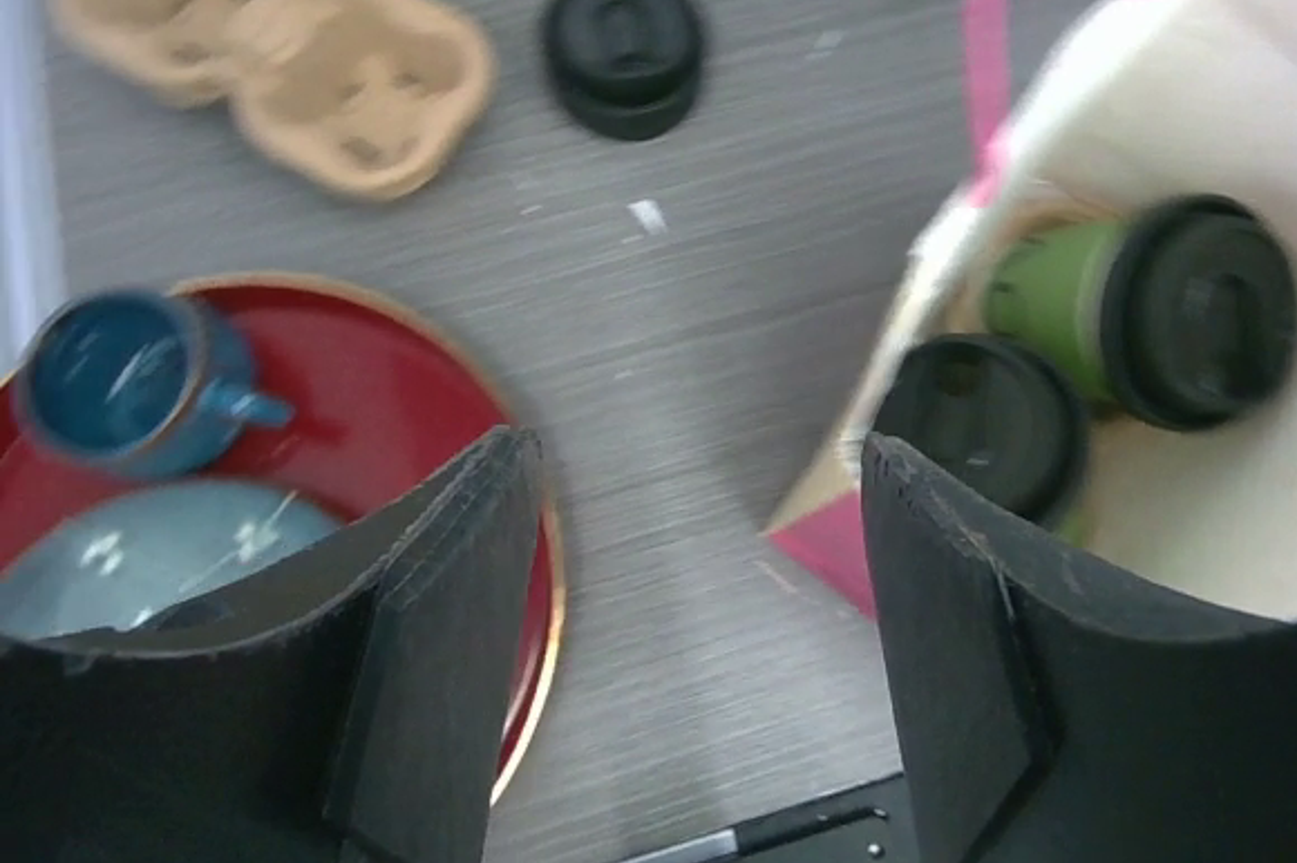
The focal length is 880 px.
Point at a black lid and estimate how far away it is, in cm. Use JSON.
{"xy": [622, 41], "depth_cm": 44.5}
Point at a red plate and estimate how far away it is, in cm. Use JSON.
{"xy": [390, 399], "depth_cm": 43.0}
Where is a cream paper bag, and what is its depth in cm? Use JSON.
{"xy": [1269, 86], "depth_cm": 28.0}
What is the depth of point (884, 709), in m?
0.413
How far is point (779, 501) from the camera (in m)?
0.434
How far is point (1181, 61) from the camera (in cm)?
28.2
